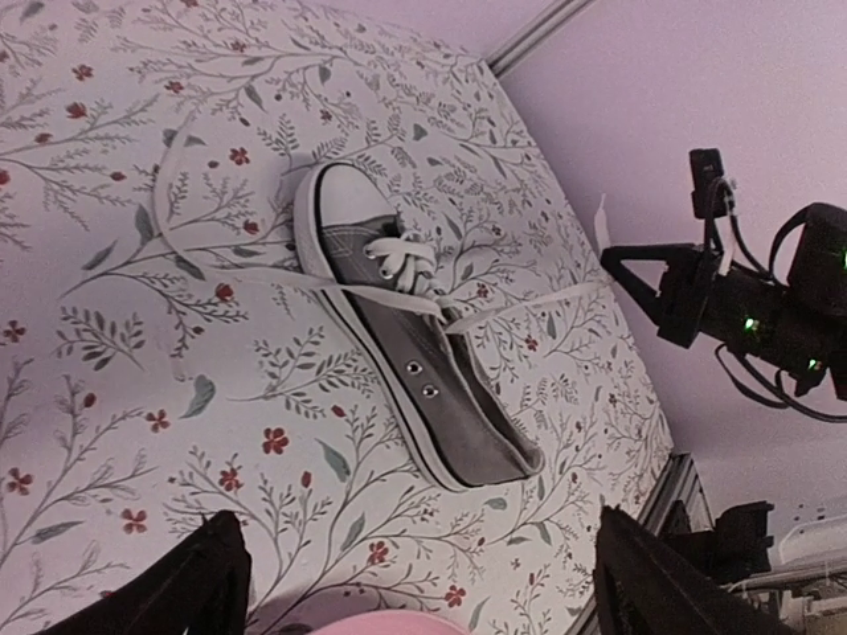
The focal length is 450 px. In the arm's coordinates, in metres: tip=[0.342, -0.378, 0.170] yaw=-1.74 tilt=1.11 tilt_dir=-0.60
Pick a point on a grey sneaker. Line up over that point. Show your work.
Grey sneaker: at (466, 443)
Spot straight below the gripper: (222, 526)
Offset right in the picture ≈ 0.132 m
Offset up in the picture ≈ 0.059 m
Picture right, in the arm's axes = (cos(yaw), sin(yaw)) = (cos(-1.74), sin(-1.74)) = (-0.168, -0.986)
Picture up, in the arm's axes = (-sin(yaw), cos(yaw)) = (0.986, -0.168)
Move = offset right × picture right + offset up × picture up = 0.132 × (-0.168, -0.986) + 0.059 × (0.986, -0.168) = (0.036, -0.140) m
New position = tip + move = (0.342, -0.378) + (0.036, -0.140) = (0.378, -0.518) m
Distance to move = √(0.036² + (-0.140)²) = 0.145 m
Lined up already (within 0.02 m)? 0.145 ≥ 0.02, so no
